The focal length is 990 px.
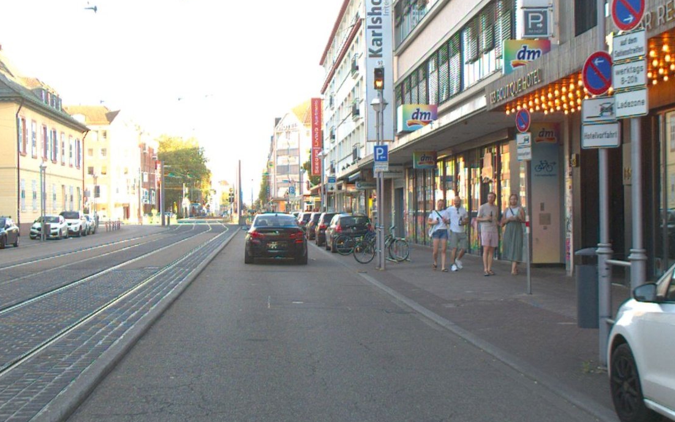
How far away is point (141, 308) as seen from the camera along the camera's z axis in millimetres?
14780

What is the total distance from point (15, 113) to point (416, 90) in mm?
34889

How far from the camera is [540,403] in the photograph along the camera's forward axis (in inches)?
322

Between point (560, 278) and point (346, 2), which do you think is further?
point (346, 2)

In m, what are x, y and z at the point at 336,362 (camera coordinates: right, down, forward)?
(-0.01, 1.49, 10.21)

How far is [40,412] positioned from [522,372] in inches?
190

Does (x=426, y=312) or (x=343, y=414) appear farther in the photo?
(x=426, y=312)

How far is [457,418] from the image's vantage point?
7.54m

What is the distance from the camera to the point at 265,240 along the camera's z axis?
92.7 feet

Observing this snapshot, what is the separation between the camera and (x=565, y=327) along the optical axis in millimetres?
12883

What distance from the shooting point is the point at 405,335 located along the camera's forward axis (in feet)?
41.5

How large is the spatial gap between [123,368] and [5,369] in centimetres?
112

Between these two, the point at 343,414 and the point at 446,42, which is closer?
the point at 343,414

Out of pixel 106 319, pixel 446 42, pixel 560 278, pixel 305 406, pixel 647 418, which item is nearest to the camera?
pixel 647 418

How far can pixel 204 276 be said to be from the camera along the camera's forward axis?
23.4 m

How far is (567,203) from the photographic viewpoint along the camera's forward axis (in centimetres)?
2192

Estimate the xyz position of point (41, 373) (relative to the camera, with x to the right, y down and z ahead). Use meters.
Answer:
(-2.70, 1.41, 8.87)

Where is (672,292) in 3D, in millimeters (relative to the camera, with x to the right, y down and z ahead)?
(2210, 514, 6682)

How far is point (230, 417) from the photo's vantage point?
24.4ft

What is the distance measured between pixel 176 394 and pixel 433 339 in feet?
15.4

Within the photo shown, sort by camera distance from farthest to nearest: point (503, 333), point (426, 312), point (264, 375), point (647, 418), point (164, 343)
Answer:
1. point (426, 312)
2. point (503, 333)
3. point (164, 343)
4. point (264, 375)
5. point (647, 418)

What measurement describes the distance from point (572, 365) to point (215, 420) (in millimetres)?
4242

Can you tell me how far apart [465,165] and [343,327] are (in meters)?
22.1
